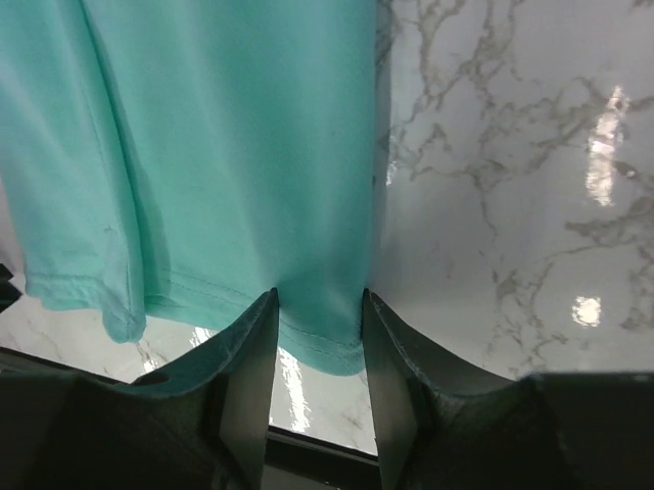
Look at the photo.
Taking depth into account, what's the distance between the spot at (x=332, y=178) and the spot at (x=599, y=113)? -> About 75 mm
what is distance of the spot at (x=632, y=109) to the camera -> About 98 mm
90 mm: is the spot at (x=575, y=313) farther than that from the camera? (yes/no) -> Yes
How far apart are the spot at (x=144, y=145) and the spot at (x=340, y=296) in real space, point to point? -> About 101 mm
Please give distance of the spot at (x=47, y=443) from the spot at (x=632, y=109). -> About 128 mm
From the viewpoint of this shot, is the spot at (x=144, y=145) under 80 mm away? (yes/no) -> No
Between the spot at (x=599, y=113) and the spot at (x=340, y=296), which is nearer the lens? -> The spot at (x=599, y=113)
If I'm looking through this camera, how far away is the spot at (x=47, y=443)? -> About 31 mm
